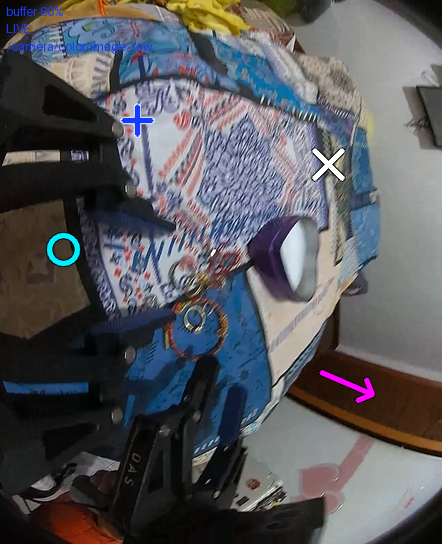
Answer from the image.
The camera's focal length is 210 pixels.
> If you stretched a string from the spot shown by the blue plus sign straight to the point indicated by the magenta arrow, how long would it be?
211.5 cm
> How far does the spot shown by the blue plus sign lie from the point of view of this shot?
9.2 cm
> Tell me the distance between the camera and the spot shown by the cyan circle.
8.6 cm
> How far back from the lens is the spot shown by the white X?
26.8 cm
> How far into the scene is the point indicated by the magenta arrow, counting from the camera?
123.5 cm
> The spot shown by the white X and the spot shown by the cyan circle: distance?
34.8 cm
